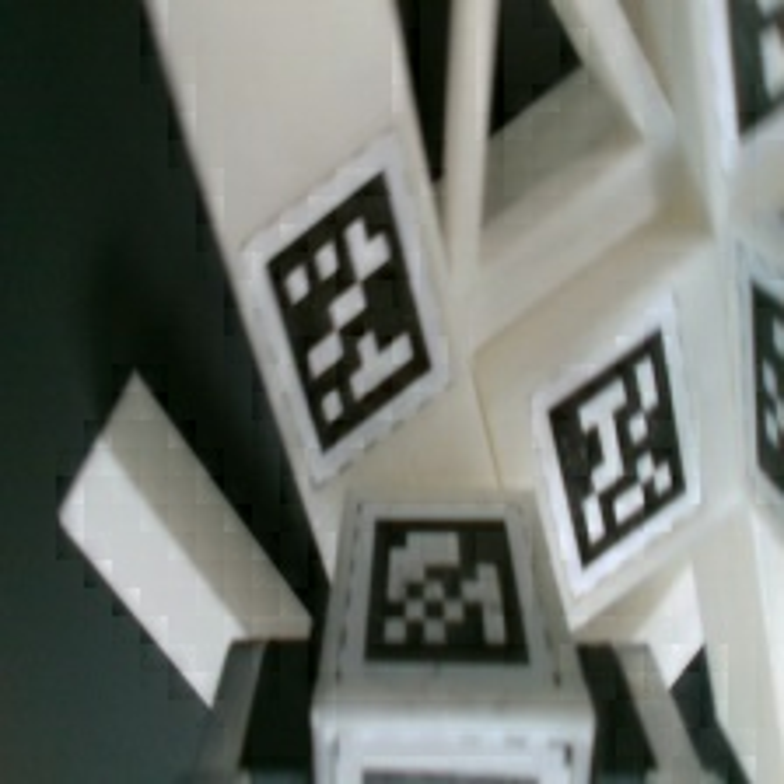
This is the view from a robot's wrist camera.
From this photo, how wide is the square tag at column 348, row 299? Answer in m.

0.025 meters

